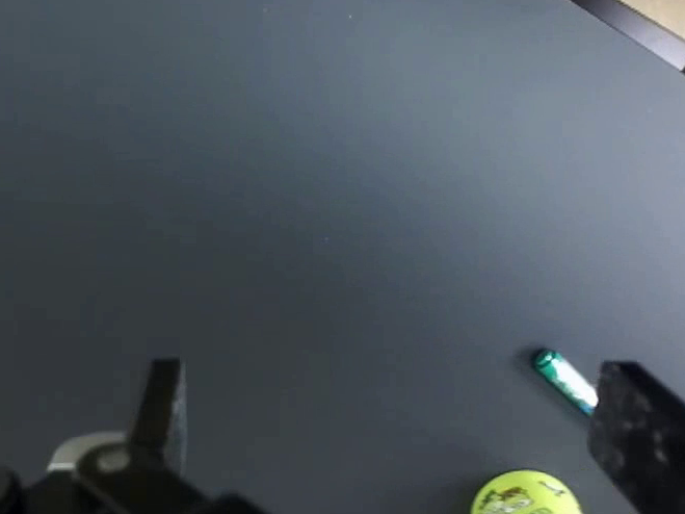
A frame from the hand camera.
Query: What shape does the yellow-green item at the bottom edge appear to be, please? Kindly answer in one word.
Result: Round
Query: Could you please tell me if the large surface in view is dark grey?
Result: Yes, it is.
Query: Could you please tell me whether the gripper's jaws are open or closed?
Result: Wide open
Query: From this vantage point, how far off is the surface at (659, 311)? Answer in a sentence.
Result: Relative to the camera, the surface at (659, 311) sits at a depth of 60.4 cm.
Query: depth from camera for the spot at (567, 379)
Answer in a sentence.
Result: The distance between the lens and the spot at (567, 379) is 59.4 cm.
